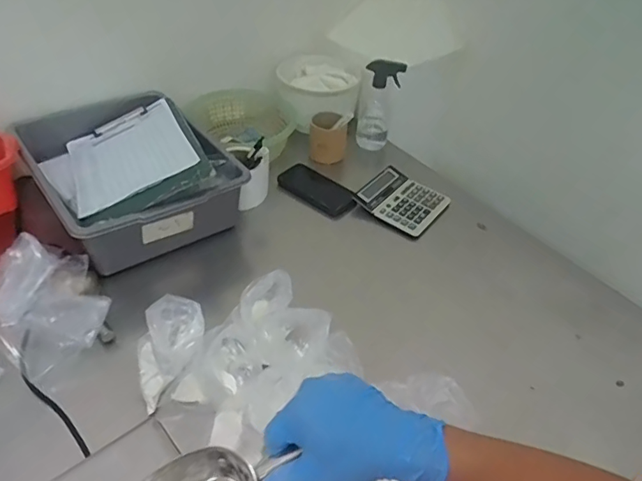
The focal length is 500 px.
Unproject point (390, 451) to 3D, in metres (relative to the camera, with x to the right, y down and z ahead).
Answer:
(0.053, 0.160, 0.381)

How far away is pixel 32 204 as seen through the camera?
956mm

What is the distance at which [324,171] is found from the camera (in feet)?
3.878

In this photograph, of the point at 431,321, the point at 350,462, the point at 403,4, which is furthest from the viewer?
the point at 403,4

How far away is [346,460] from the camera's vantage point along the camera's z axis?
0.394m

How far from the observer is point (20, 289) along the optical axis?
0.718 metres

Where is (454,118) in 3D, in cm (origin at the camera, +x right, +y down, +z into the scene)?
(30.1, -27.5, 112.9)

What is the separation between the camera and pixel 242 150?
1.030m

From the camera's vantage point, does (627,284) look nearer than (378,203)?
No

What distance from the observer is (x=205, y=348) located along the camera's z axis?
26.00 inches

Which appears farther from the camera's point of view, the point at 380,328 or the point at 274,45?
the point at 274,45

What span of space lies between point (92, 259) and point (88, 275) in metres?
0.026

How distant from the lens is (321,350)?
0.675 m

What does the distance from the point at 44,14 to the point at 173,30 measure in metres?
0.281

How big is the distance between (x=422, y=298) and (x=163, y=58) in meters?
0.862

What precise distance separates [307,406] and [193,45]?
1063 mm

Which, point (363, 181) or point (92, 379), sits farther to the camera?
point (363, 181)

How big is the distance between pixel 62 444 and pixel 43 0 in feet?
3.165

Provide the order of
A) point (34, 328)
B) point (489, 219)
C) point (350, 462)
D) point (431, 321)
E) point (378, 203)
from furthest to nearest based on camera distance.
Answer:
point (489, 219)
point (378, 203)
point (431, 321)
point (34, 328)
point (350, 462)

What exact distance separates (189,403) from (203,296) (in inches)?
12.76

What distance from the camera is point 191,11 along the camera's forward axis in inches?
47.14

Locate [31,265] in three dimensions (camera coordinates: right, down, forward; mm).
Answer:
(-418, 35, 725)
